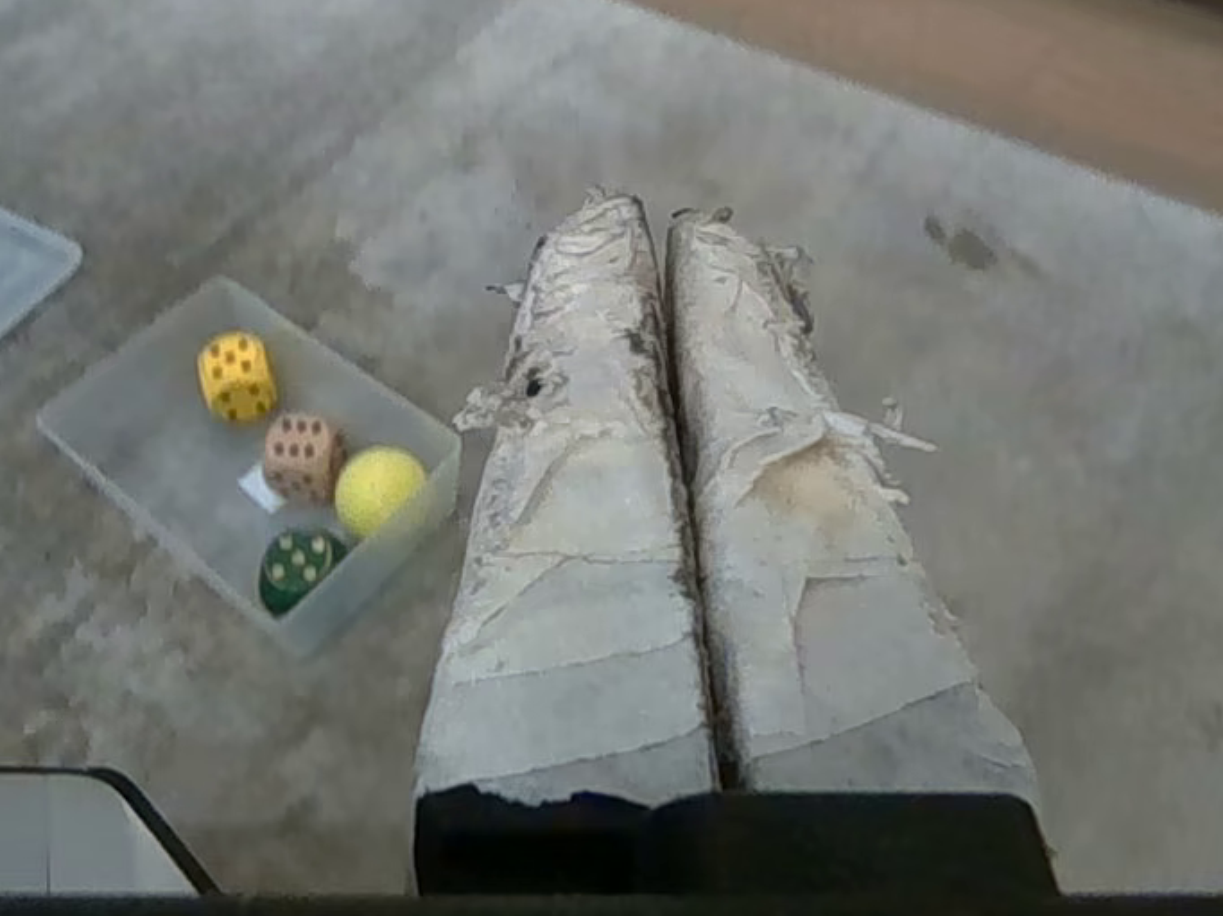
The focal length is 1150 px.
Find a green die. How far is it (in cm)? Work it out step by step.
Pixel: (302, 553)
Edge pixels: (261, 598), (327, 532)
Span in pixels = sqrt((327 - 261)^2 + (598 - 532)^2) = 93 px
Real span: about 6.0 cm
Depth = focal length * real span / span in pixels = 1150 * 6.0 / 93 = 74.2 cm
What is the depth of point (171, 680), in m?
0.78
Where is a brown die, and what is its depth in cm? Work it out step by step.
Pixel: (302, 458)
Edge pixels: (291, 498), (314, 414)
Span in pixels = sqrt((314 - 291)^2 + (498 - 414)^2) = 87 px
Real span: about 6.4 cm
Depth = focal length * real span / span in pixels = 1150 * 6.4 / 87 = 84.6 cm
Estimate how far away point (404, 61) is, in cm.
122.5
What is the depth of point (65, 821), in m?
0.47
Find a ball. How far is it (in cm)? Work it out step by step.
Pixel: (381, 481)
Edge pixels: (339, 519), (406, 452)
Span in pixels = sqrt((406 - 339)^2 + (519 - 452)^2) = 95 px
Real span: about 6.6 cm
Depth = focal length * real span / span in pixels = 1150 * 6.6 / 95 = 79.9 cm
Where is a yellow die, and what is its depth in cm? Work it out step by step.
Pixel: (237, 373)
Edge pixels: (222, 334), (249, 422)
Span in pixels = sqrt((249 - 222)^2 + (422 - 334)^2) = 92 px
Real span: about 7.1 cm
Depth = focal length * real span / span in pixels = 1150 * 7.1 / 92 = 88.8 cm
